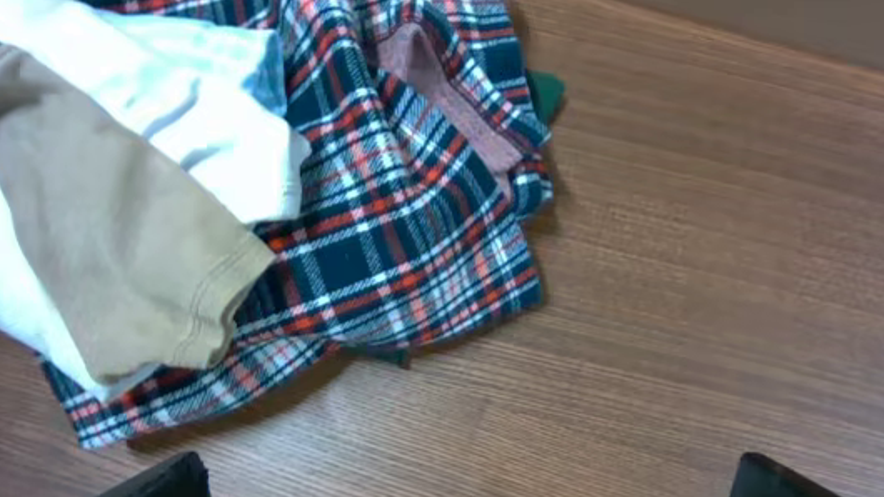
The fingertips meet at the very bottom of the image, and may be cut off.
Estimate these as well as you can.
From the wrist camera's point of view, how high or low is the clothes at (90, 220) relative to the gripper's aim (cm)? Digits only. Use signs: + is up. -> +0.5
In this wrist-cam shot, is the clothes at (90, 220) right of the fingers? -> Nope.
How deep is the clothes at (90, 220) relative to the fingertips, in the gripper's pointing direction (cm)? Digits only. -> 12.5
